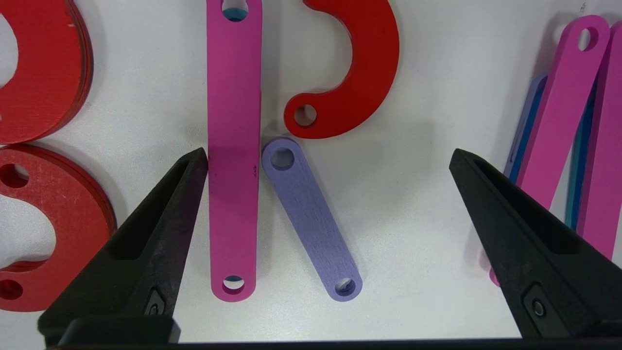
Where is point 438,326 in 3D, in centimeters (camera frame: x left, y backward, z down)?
(-7.3, -17.4, 8.6)

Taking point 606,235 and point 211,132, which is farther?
point 606,235

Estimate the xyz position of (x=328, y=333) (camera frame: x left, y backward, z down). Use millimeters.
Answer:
(-11, -165, 85)

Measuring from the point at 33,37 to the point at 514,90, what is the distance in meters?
0.195

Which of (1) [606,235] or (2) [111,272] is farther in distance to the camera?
(1) [606,235]

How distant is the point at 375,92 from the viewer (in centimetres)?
13.0

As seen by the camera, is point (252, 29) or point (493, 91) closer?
point (252, 29)

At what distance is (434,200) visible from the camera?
0.153 m

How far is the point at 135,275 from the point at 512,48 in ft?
0.549

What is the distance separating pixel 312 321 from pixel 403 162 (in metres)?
0.094

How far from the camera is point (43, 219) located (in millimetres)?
130

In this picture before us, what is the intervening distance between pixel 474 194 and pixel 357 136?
5.5 cm

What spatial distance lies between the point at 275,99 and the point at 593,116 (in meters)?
0.147

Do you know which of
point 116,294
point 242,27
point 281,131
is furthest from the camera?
point 281,131

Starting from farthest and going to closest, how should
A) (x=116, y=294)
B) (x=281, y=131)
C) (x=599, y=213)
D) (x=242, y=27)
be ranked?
(x=599, y=213)
(x=281, y=131)
(x=242, y=27)
(x=116, y=294)

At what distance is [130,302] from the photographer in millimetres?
64

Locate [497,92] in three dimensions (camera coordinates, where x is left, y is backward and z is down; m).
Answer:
(-0.087, -0.144, -0.037)

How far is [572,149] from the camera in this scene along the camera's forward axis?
6.18 inches

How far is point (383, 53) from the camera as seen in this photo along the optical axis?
12.6 centimetres

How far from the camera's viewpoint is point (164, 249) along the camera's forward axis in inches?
3.20

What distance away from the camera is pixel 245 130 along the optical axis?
4.80 inches

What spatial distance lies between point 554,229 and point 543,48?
0.103 meters

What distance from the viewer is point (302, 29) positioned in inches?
4.95
